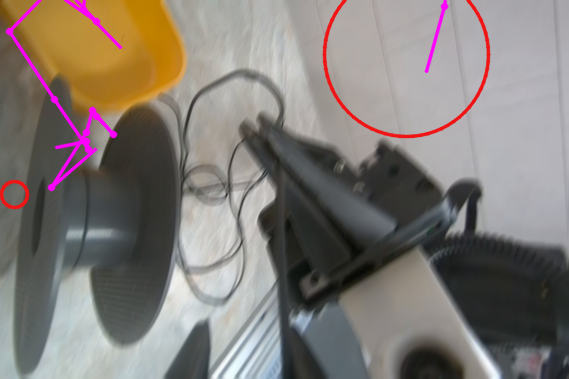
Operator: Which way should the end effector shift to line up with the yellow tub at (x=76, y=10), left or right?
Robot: left
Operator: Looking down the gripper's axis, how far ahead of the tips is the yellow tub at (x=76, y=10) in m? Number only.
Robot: 0.315
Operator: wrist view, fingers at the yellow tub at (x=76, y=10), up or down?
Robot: up
